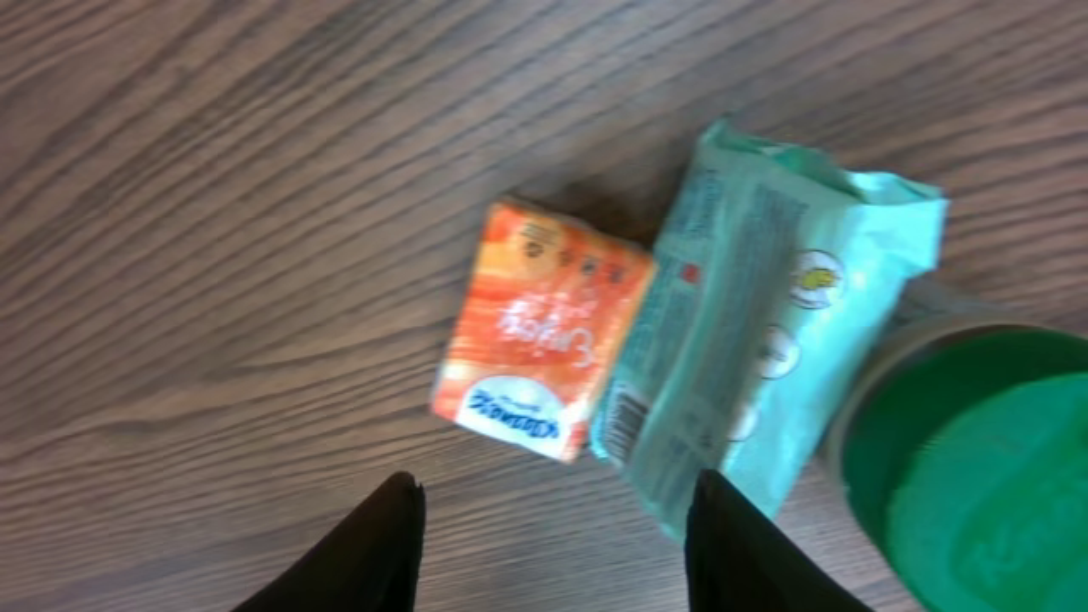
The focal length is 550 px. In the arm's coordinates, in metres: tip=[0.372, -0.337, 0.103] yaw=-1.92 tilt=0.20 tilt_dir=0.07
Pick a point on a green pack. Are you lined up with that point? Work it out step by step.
Green pack: at (799, 238)
Where the gripper would land: (564, 347)
Gap right in the picture ≈ 0.053 m
Gap up in the picture ≈ 0.041 m
Picture right, in the arm's axes = (cos(yaw), sin(yaw)) = (cos(-1.92), sin(-1.92)) = (-0.342, -0.940)
Picture up, in the arm's axes = (-sin(yaw), cos(yaw)) = (0.940, -0.342)
Move = gap right * picture right + gap up * picture up = 0.053 * (-0.342, -0.940) + 0.041 * (0.940, -0.342) = (0.020, -0.064) m
New position = tip + move = (0.372, -0.337) + (0.020, -0.064) = (0.392, -0.401) m
Length of the move = sqrt(0.020^2 + (-0.064)^2) = 0.067 m
Lined up (within 0.02 m)? 0.067 >= 0.02, so no
